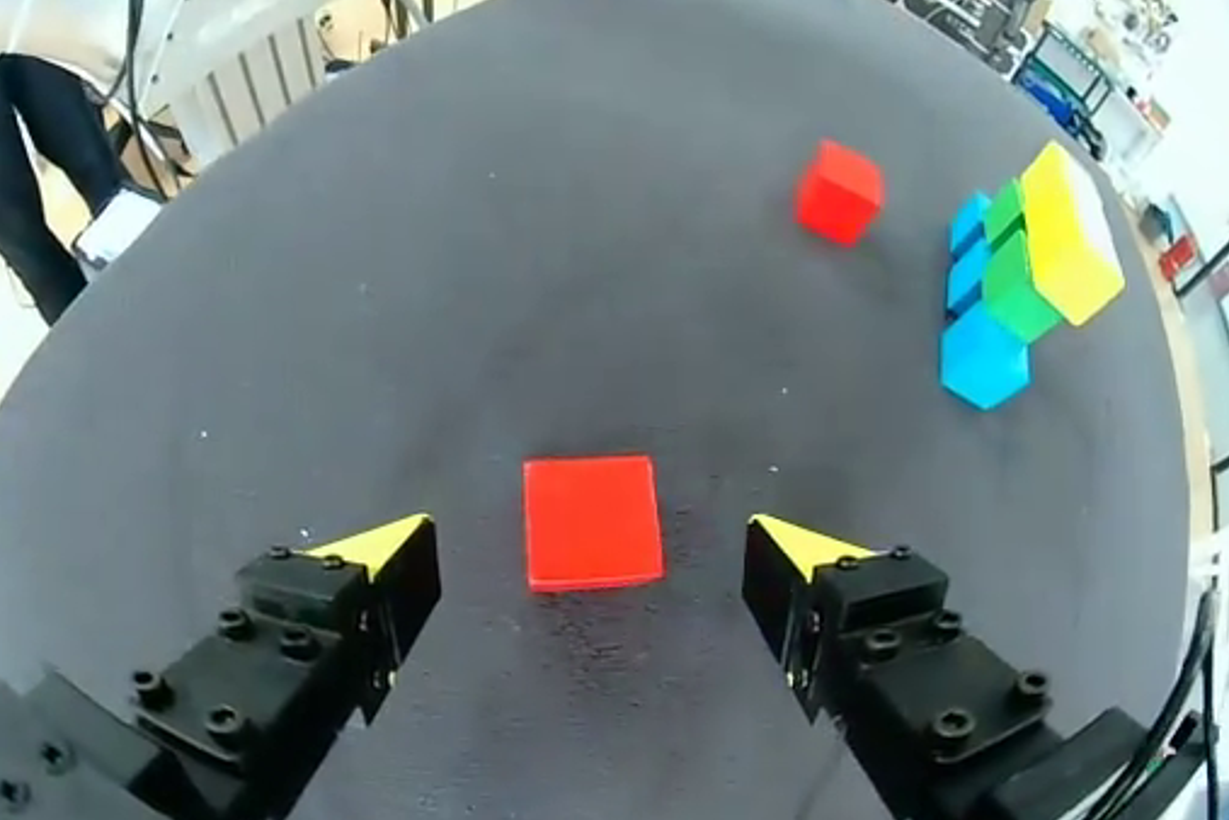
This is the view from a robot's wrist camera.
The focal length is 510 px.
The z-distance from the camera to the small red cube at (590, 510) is 11.0 centimeters.
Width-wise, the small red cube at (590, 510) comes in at 2.9 centimeters.
